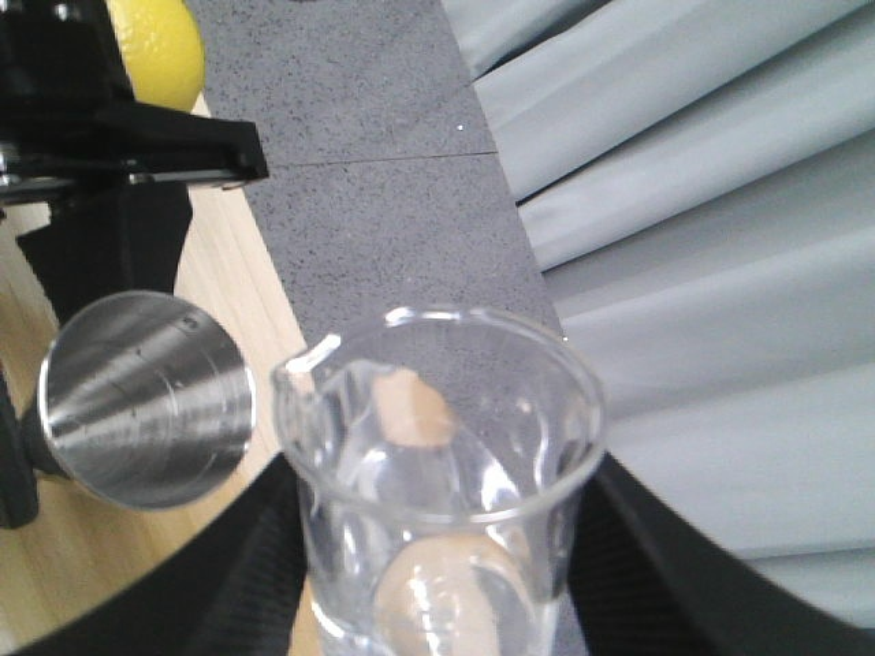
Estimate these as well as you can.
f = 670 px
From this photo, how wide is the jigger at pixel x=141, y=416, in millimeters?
about 44 mm

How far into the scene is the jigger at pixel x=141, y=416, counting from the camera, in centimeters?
about 15 cm

